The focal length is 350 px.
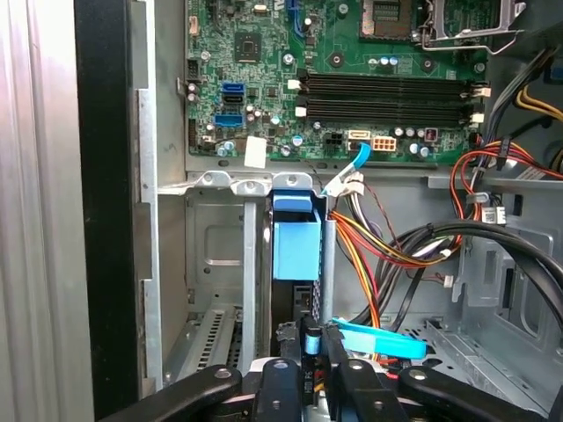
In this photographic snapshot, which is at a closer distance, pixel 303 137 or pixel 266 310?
pixel 266 310

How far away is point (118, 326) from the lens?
14.0 centimetres

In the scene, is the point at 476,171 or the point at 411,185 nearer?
the point at 476,171

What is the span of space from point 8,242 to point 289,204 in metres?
0.293

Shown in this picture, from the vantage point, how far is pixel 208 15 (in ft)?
0.892

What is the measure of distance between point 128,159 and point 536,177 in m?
0.280

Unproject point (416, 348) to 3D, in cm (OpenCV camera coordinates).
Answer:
(6.7, 6.7, 17.3)

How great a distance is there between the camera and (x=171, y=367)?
0.216 m

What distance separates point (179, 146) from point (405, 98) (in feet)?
0.609

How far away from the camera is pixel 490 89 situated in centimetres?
26.9

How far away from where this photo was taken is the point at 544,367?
0.222 metres

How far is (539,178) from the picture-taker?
0.266m

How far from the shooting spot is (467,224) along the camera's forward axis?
0.795ft

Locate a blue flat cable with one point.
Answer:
(378, 338)

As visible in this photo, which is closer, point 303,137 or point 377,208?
point 303,137

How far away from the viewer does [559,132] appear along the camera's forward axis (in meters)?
0.303

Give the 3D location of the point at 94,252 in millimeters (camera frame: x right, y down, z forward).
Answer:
(-73, 15, 135)

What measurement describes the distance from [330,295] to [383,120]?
173mm
